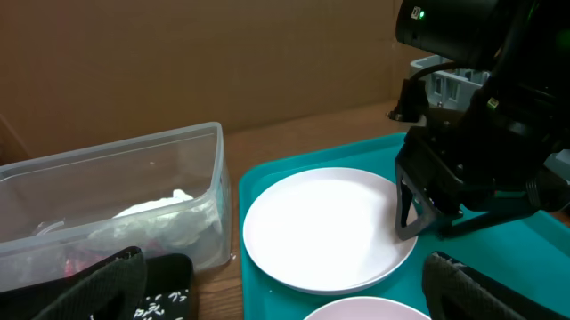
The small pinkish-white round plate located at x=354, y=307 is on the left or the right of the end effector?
Pretty sure it's right.
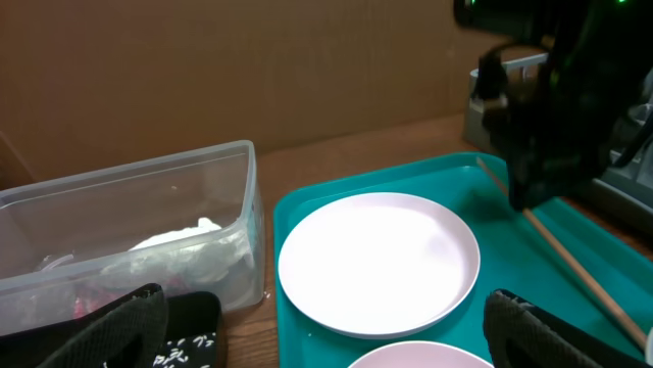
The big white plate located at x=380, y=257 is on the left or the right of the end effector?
Pretty sure it's right.
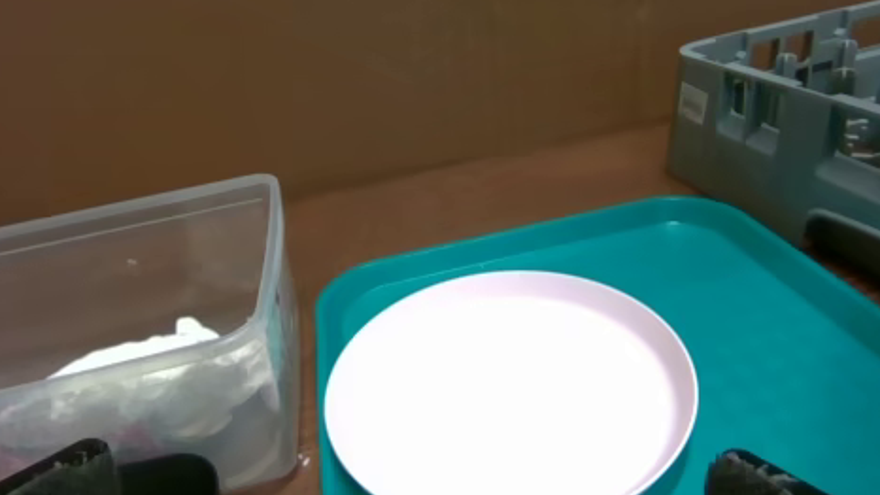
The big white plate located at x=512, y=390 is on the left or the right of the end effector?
Pretty sure it's right.
